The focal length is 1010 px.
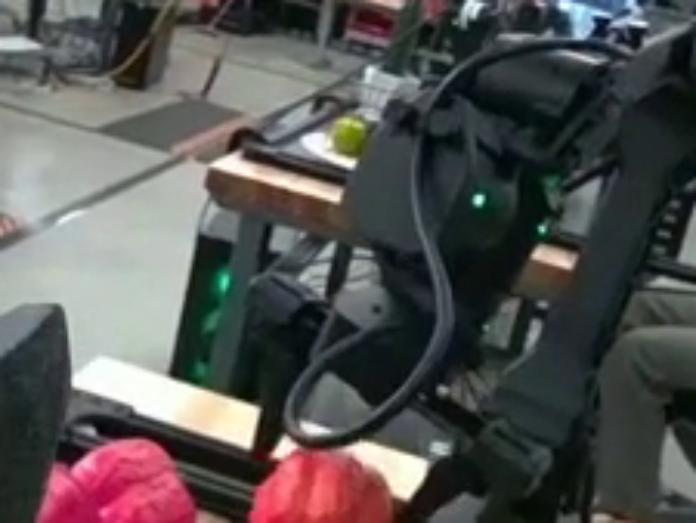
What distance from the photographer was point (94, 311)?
3.13 metres

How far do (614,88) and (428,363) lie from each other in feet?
0.55

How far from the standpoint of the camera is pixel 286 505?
0.54 meters

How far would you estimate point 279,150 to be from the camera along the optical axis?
1980mm

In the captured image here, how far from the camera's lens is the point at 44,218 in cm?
377.1

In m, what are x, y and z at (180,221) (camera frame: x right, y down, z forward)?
(-0.672, -0.168, 4.068)

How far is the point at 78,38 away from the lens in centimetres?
576.7

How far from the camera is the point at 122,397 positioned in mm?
860

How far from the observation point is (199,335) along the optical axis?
7.288ft

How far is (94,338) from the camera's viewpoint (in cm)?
297.1

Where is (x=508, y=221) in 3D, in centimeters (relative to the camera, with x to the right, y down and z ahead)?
(8.0, -2.1, 49.6)

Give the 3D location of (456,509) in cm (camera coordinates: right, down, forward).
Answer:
(8.5, 19.2, 79.8)

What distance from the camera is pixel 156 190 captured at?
172.72 inches
